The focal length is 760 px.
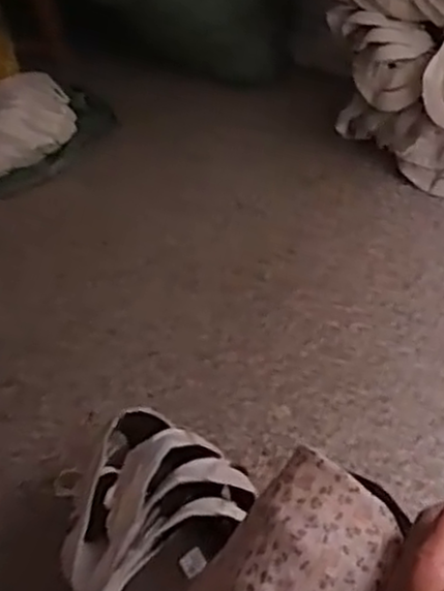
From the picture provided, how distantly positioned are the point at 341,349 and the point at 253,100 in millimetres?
763

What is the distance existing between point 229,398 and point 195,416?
0.193 feet

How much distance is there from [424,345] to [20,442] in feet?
1.995

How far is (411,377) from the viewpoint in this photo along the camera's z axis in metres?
1.112

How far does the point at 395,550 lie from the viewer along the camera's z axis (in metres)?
0.490

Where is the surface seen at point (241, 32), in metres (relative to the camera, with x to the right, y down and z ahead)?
(0.043, -0.620, 1.747)

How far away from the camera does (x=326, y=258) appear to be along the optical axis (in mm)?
1341

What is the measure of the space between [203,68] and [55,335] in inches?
30.02

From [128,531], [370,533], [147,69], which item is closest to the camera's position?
[370,533]

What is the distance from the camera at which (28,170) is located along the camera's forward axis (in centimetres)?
154.4

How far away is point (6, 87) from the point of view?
4.826ft

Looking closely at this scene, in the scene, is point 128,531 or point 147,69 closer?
point 128,531

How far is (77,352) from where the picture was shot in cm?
134.0

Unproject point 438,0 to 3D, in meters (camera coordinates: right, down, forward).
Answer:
(0.391, -0.535, 1.304)

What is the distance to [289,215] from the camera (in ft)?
4.842

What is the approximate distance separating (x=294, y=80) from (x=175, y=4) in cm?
32.4

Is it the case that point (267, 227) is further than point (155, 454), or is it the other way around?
point (267, 227)

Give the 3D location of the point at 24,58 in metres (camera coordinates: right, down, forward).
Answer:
(-0.487, -0.586, 1.882)

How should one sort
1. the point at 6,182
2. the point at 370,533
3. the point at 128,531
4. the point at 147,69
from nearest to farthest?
1. the point at 370,533
2. the point at 128,531
3. the point at 6,182
4. the point at 147,69

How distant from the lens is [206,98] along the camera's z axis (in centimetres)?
172.2

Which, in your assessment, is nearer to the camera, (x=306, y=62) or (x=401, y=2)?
(x=401, y=2)

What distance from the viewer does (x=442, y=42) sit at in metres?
1.317

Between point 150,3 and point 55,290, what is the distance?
0.746 m
